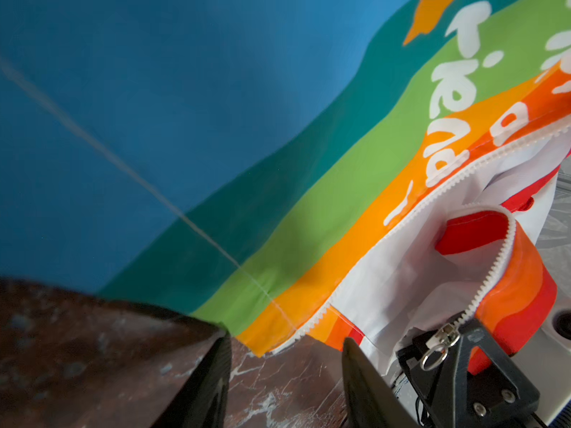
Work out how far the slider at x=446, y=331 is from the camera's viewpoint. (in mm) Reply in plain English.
I'd estimate 151 millimetres.
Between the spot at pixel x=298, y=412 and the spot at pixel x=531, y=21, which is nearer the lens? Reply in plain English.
It looks like the spot at pixel x=531, y=21 is nearer.
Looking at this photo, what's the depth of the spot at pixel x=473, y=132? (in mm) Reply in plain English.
129 millimetres from the camera.
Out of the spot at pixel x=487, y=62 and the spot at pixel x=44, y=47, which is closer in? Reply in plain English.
The spot at pixel x=44, y=47 is closest.
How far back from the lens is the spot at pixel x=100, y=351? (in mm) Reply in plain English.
Somewhere near 71 millimetres.
